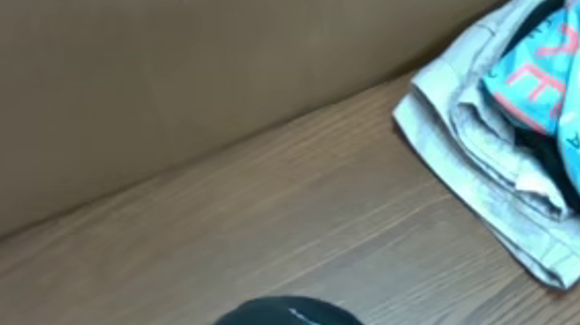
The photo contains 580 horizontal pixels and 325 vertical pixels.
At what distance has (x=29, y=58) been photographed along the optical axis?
0.489 m

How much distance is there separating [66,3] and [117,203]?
0.812ft

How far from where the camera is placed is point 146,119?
1.953ft

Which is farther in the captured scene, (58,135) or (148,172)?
(148,172)

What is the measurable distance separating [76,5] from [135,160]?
0.196 metres

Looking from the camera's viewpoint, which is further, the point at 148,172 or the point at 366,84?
the point at 366,84

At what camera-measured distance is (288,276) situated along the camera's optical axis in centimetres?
60.4

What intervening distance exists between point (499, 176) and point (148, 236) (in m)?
0.327

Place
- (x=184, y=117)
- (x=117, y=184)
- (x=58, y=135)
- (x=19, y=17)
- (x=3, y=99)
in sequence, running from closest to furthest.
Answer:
1. (x=19, y=17)
2. (x=3, y=99)
3. (x=58, y=135)
4. (x=184, y=117)
5. (x=117, y=184)

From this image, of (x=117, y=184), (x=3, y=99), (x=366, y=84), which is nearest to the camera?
(x=3, y=99)

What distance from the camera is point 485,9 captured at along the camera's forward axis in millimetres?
698

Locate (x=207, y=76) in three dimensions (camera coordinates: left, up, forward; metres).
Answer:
(0.065, 0.070, 0.584)

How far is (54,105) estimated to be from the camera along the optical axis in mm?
535

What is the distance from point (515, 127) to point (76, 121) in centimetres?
36.7

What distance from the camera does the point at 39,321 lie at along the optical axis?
606 mm

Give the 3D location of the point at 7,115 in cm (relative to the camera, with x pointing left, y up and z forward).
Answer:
(19.7, 3.2, 52.3)

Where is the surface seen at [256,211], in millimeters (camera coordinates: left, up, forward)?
(29, -47, 646)

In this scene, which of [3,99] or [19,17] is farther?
[3,99]

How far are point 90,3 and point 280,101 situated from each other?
231 millimetres

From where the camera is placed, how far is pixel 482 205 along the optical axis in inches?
23.88

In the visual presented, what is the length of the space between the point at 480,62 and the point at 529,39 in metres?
0.053

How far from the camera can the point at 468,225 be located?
0.613 metres

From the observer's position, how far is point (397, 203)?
635mm
